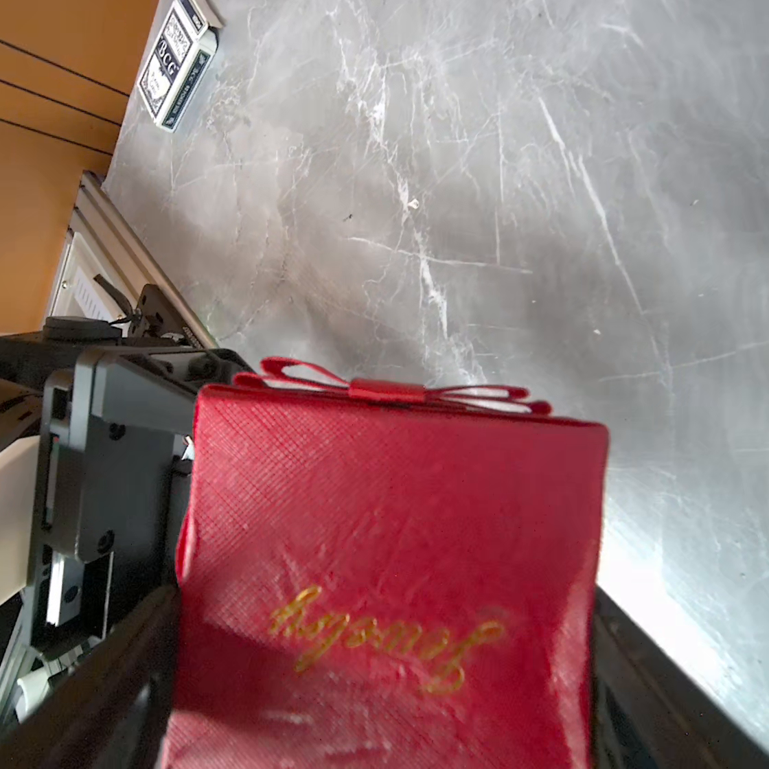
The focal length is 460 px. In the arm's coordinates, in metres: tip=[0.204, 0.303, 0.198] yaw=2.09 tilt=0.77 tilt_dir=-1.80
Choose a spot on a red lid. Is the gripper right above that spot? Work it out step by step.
Red lid: pixel (388, 515)
Going straight down, the gripper lands at: (378, 610)
Gap right in the picture: about 0.007 m
Gap up in the picture: about 0.021 m
Picture right, in the arm's axes = (cos(yaw), sin(yaw)) = (cos(2.09), sin(2.09)) = (-0.496, 0.868)
Picture up, in the arm's axes = (-sin(yaw), cos(yaw)) = (-0.868, -0.496)
Move = gap right * picture right + gap up * picture up = 0.007 * (-0.496, 0.868) + 0.021 * (-0.868, -0.496) = (-0.022, -0.004) m
Goal = tip + move = (0.204, 0.303) + (-0.022, -0.004) = (0.182, 0.299) m
Length of the move = sqrt((-0.022)^2 + (-0.004)^2) = 0.022 m
Lined up (within 0.02 m)? 0.022 >= 0.02, so no
